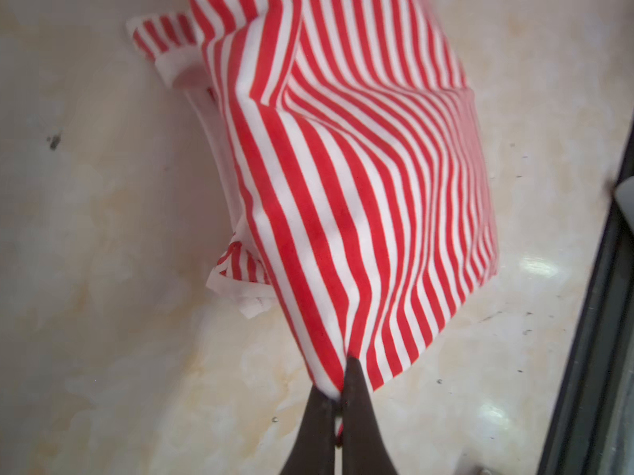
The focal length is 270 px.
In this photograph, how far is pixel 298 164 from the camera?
0.10 metres

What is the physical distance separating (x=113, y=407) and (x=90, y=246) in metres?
0.09

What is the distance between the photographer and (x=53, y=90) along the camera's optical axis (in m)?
0.16

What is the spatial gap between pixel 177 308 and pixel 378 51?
0.649ft

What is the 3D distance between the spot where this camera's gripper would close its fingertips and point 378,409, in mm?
128

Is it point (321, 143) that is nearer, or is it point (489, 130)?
point (321, 143)

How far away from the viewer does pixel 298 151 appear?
0.334 feet

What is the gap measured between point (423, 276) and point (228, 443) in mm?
160

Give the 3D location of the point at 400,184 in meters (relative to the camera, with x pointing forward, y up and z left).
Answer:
(0.132, 0.025, -0.043)

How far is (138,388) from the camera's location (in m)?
0.17

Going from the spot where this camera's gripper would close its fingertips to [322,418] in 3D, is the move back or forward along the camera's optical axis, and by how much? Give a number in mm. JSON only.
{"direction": "back", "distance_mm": 27}

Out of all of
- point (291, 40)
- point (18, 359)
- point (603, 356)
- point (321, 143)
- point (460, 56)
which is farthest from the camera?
point (603, 356)

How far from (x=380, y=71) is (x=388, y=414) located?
0.22m

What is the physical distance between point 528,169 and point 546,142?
3.1 centimetres

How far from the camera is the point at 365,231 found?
0.11 meters

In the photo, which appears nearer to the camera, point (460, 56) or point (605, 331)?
point (460, 56)

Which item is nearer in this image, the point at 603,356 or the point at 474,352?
the point at 474,352

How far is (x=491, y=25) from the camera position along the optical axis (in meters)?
0.21

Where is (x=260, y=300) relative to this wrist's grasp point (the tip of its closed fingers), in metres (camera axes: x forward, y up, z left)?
(0.077, 0.011, 0.041)

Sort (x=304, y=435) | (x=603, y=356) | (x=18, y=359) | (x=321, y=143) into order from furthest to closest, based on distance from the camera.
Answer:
(x=603, y=356)
(x=18, y=359)
(x=321, y=143)
(x=304, y=435)

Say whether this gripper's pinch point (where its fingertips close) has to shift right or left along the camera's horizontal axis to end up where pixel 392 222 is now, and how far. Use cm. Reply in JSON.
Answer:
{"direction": "right", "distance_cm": 3.0}

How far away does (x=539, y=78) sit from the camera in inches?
8.79

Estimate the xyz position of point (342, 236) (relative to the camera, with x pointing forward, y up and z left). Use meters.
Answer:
(0.102, 0.000, -0.010)

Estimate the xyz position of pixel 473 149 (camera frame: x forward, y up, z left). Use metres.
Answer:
(0.203, 0.066, -0.126)

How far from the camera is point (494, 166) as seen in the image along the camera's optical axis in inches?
8.43

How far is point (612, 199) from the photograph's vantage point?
9.37 inches

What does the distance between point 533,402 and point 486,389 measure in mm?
52
